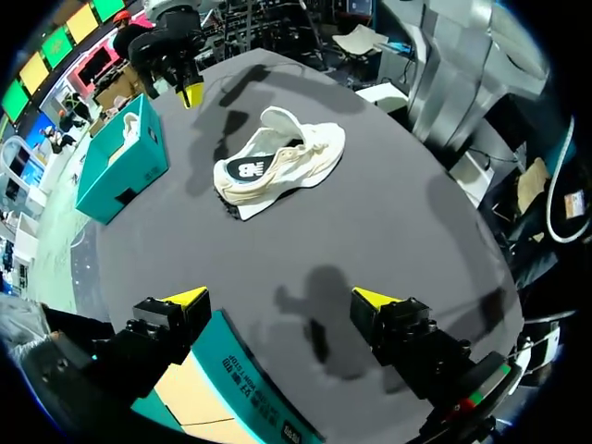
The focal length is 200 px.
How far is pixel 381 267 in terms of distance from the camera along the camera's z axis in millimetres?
320

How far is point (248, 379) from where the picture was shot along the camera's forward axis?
0.223 meters

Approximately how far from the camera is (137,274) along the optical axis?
0.357 m

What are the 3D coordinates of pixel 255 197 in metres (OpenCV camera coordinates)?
(-0.059, -0.042, 0.339)

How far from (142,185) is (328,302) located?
0.547 m

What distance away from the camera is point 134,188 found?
0.415m

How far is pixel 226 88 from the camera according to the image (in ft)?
1.912

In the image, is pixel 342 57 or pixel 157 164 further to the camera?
pixel 342 57

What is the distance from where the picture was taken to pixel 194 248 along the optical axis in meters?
0.368

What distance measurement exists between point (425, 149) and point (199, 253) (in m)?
0.605

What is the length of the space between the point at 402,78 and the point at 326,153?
1.036 meters

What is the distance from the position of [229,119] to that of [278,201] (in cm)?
32.0

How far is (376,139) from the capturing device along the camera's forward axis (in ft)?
1.390

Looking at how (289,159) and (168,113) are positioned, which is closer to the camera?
(289,159)

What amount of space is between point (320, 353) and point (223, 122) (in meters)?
0.614

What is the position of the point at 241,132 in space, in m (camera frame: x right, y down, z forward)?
(-0.126, -0.235, 0.472)

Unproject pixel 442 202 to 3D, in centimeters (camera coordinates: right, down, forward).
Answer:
(35.3, -4.4, 34.9)

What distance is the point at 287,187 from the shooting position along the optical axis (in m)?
0.370

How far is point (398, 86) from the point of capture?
2.641ft

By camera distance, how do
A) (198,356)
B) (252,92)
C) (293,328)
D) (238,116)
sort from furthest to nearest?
(252,92) > (238,116) > (293,328) > (198,356)

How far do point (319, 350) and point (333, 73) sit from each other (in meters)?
2.452

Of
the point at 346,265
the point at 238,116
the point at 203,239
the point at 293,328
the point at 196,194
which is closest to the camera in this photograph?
the point at 293,328

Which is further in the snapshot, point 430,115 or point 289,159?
point 430,115
